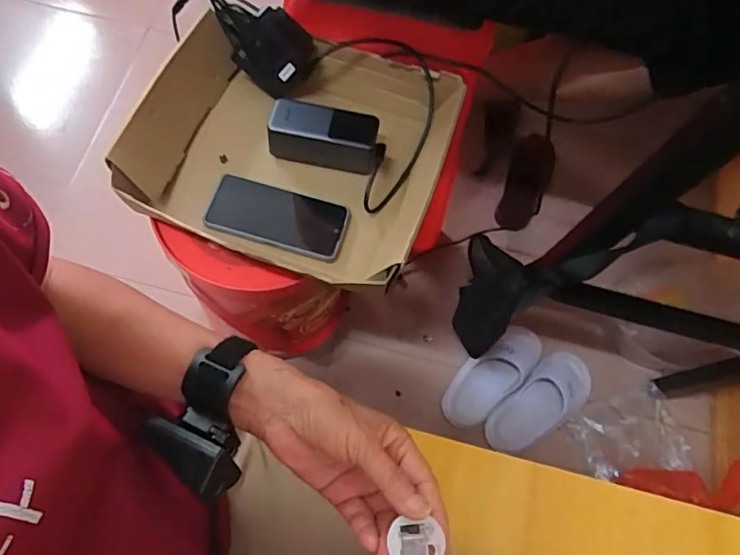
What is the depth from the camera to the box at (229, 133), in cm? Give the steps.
Opposite edges: (142, 95), (432, 193)
Real span across the line of sight ≈ 37.6 cm
Span in pixels = √((432 - 142)² + (193 - 95)²) = 306 px
Focal length ≈ 510 px
Depth = focal length · real span / span in pixels = 510 · 37.6 / 306 = 62.7 cm
